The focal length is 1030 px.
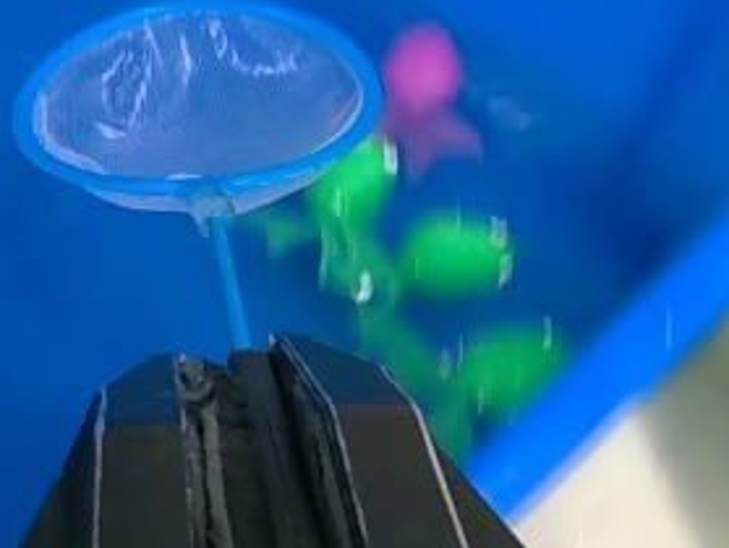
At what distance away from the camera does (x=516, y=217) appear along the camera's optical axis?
23.4cm

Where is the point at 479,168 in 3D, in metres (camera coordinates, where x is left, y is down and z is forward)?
(-0.025, -0.024, 0.239)

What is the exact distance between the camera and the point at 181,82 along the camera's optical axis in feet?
0.668

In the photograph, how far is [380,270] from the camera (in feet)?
0.729

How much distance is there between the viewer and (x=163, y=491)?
0.212 ft

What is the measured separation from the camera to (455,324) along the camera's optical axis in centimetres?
22.0

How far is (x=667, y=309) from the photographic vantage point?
0.169m

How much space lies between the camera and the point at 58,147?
198 millimetres

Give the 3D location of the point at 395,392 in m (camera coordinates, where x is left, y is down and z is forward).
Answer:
(-0.002, 0.009, 0.076)

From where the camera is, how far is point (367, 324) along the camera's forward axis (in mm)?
217

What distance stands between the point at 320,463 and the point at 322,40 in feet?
0.480

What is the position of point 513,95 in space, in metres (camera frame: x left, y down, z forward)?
(-0.033, -0.041, 0.244)

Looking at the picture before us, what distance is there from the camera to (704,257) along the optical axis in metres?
0.174
